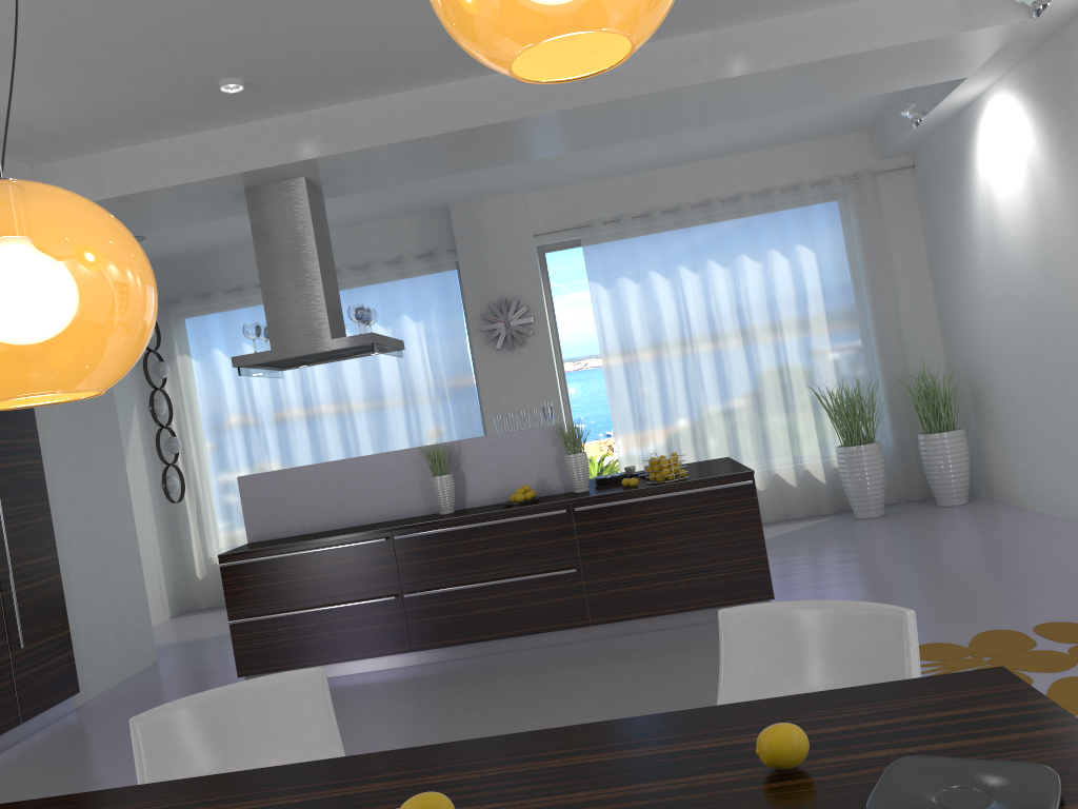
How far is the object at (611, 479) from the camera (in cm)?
623.0
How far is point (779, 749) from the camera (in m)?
1.429
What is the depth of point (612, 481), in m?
6.220
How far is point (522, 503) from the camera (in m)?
5.825
